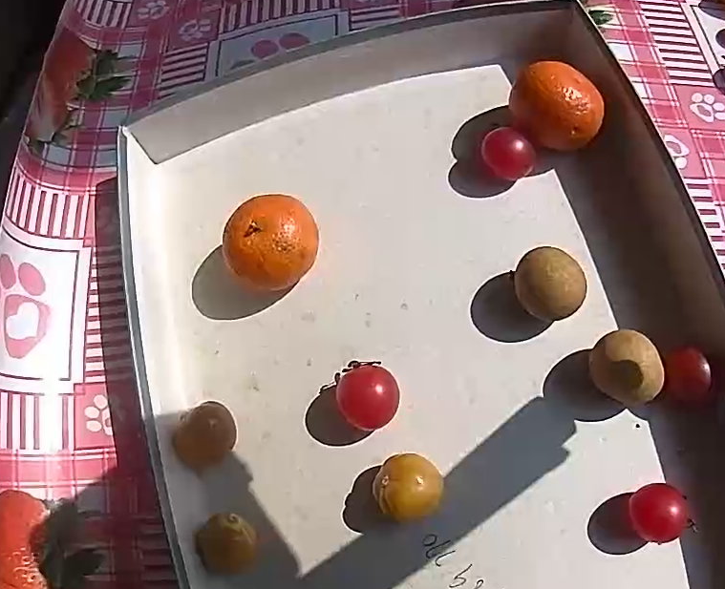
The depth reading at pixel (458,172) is 24.5 cm.
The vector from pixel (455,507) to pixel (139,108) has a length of 25.4 cm.
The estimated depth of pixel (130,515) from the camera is 22.1 cm.
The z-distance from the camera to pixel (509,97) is 23.1 cm.
